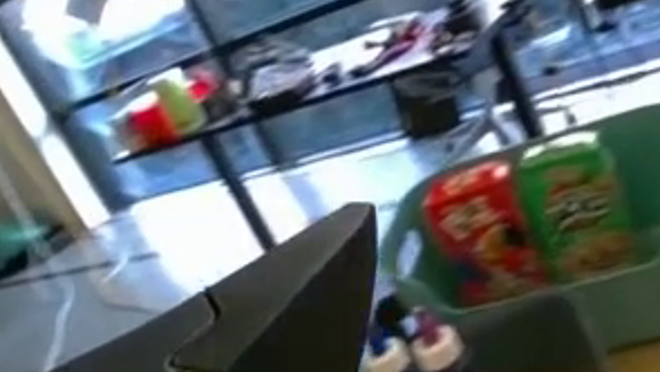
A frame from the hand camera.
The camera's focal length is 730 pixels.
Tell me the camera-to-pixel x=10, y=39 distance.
5.01 metres.
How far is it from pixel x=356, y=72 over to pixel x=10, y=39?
3.49 metres.
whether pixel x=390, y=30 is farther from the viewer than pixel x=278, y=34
No.
